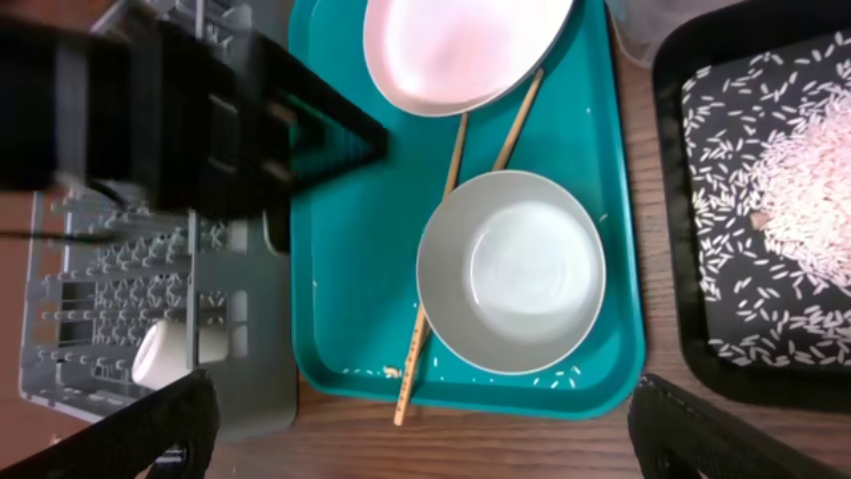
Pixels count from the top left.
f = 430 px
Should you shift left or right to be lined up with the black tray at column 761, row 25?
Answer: Right
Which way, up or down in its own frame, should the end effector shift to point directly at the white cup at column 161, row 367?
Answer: Down
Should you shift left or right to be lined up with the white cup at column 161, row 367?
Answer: Left
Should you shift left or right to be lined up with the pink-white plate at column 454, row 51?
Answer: Right
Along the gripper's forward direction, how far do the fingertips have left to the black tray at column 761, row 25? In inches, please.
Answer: Roughly 7 in
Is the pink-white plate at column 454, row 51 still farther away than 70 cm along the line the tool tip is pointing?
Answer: Nope
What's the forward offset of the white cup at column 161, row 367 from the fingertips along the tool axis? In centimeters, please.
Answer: Roughly 21 cm
